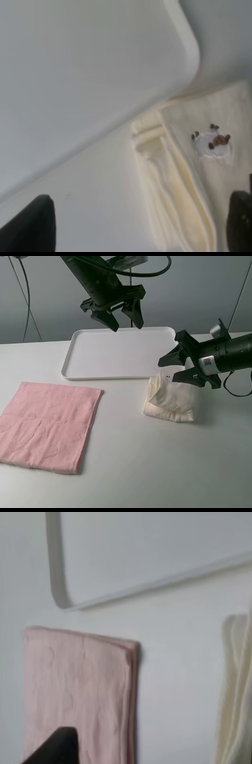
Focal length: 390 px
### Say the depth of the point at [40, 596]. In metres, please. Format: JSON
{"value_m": 0.452}

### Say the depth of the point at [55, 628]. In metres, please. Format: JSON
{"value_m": 0.427}

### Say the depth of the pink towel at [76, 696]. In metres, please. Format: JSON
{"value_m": 0.387}

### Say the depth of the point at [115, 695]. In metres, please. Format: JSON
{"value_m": 0.328}

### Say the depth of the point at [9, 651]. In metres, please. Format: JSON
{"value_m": 0.550}

